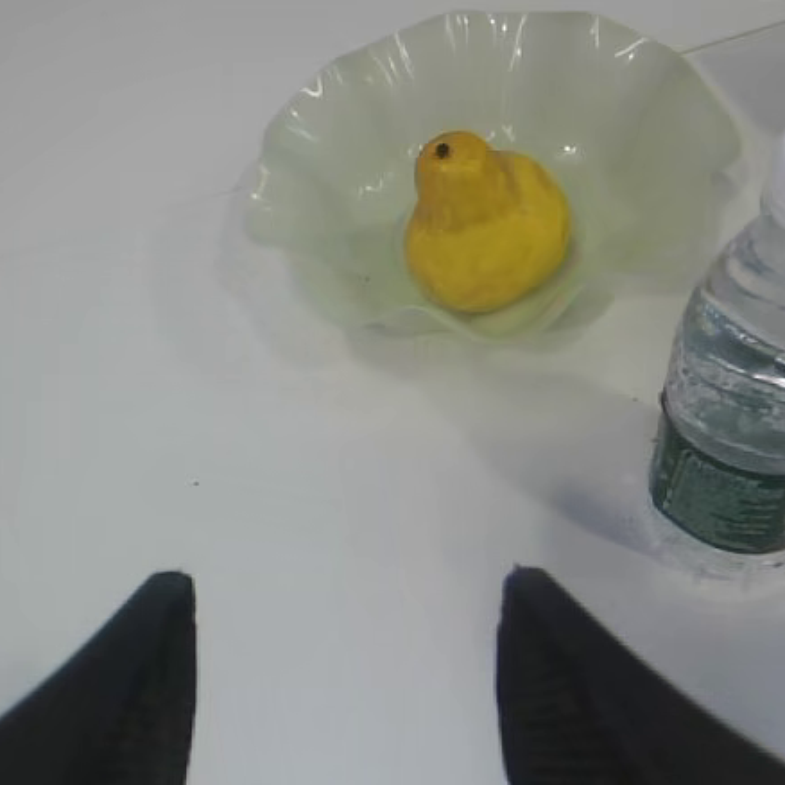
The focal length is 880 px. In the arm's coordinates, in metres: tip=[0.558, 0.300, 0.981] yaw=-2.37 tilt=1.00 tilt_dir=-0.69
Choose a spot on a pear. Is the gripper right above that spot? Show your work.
Pear: pixel (484, 219)
Going straight down, the gripper lands: below the picture
Gap right in the picture ≈ 0.036 m
Gap up in the picture ≈ 0.235 m
Picture right, in the arm's axes = (cos(yaw), sin(yaw)) = (cos(-2.37), sin(-2.37)) = (-0.717, -0.697)
Picture up, in the arm's axes = (-sin(yaw), cos(yaw)) = (0.697, -0.717)
Move = gap right × picture right + gap up × picture up = 0.036 × (-0.717, -0.697) + 0.235 × (0.697, -0.717) = (0.138, -0.194) m
New position = tip + move = (0.558, 0.300) + (0.138, -0.194) = (0.696, 0.106) m
Length of the move = √(0.138² + (-0.194)²) = 0.238 m
Lined up (within 0.02 m)? 0.238 ≥ 0.02, so no
